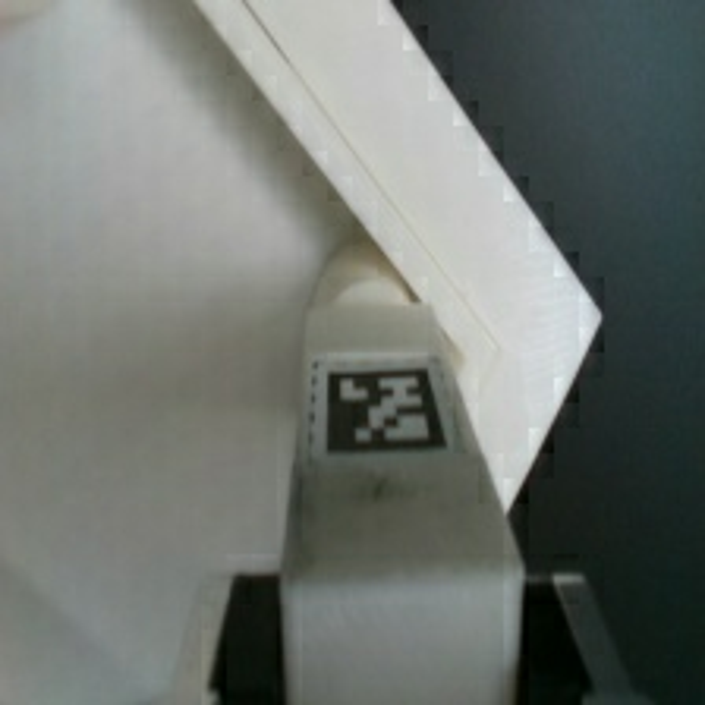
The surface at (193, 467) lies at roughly 6.5 inches from the camera.
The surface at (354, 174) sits 4.9 inches from the camera.
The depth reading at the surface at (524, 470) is 5.6 inches.
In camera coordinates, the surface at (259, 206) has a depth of 5.9 inches.
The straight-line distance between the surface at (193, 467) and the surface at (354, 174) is 3.2 inches.
